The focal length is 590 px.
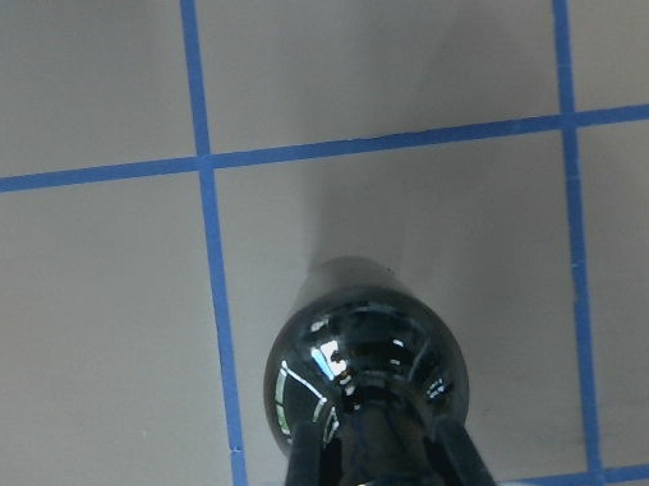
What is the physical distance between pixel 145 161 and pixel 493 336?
0.26 metres

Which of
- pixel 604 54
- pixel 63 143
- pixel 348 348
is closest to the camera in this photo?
pixel 348 348

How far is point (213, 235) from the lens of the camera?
0.40 m

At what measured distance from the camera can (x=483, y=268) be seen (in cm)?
39.2

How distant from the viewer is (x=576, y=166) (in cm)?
38.4

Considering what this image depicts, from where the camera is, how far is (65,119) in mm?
403

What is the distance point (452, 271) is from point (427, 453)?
0.849 ft

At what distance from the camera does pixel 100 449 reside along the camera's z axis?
0.42 m

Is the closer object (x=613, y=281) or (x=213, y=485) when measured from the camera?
(x=613, y=281)

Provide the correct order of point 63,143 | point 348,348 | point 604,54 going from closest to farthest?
point 348,348, point 604,54, point 63,143

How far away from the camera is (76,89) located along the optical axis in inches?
15.80

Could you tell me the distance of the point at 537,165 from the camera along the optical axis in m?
0.39

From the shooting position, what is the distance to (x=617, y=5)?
375mm

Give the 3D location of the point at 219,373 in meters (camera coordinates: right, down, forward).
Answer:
(-0.073, 0.090, 0.408)

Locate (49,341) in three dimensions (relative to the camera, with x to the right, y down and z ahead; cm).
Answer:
(-19.2, 6.9, 41.5)

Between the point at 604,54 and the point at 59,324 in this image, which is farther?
the point at 59,324

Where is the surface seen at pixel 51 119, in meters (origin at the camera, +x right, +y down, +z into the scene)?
(-0.185, -0.084, 0.404)

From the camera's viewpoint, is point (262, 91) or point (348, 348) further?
point (262, 91)

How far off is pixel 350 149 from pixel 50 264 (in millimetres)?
221

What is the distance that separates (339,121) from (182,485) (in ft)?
0.90

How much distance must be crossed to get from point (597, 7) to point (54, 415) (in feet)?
1.50

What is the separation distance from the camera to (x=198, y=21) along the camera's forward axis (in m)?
0.39

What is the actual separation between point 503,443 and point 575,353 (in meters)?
0.08
